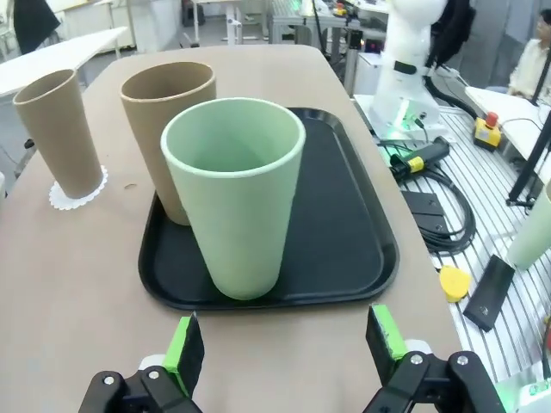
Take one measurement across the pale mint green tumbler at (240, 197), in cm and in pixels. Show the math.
Physical span ≈ 7.3 cm
Edges: (176, 185), (290, 207)
Span in the image = √((290 - 176)² + (207 - 185)²) = 116 px
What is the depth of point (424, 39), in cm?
60.2
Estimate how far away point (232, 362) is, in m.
0.24
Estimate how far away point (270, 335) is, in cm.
25.5
